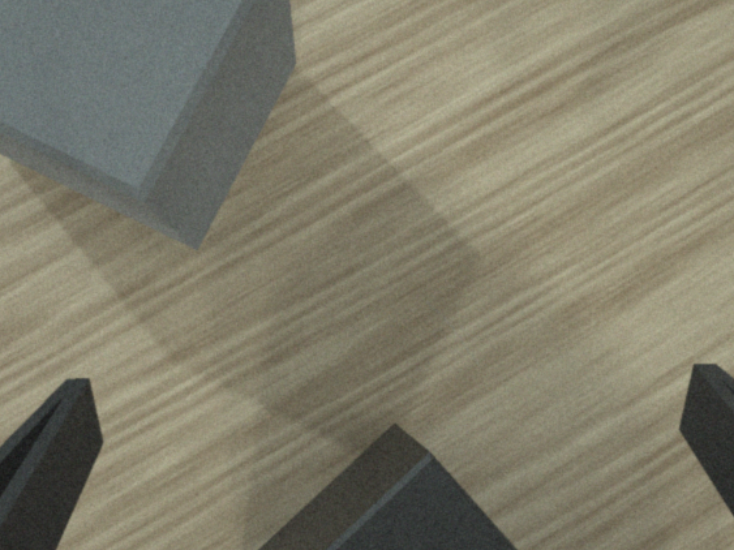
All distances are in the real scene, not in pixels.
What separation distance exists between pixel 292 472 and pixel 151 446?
30mm

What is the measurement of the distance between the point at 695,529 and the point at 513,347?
0.05 m

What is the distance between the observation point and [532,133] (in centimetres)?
16.2

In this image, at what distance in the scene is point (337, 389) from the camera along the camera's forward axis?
0.15 meters

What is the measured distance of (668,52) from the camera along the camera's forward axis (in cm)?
16.6

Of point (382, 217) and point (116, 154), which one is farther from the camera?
point (382, 217)

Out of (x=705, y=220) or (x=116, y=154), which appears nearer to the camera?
(x=116, y=154)

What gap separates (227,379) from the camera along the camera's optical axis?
0.15 meters

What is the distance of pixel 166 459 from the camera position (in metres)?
0.15

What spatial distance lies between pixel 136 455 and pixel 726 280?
13.5 cm

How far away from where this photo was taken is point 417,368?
15.4 centimetres

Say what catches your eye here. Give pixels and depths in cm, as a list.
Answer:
- cube [119, 73]: 10.9 cm

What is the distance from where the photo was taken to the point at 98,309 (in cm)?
15.1

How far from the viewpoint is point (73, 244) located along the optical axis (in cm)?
15.3

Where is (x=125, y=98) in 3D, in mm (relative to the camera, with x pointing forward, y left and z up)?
(109, 37, 27)

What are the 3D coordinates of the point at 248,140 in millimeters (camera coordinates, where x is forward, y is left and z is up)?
(150, 25, 29)

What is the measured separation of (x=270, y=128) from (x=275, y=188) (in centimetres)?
1.4
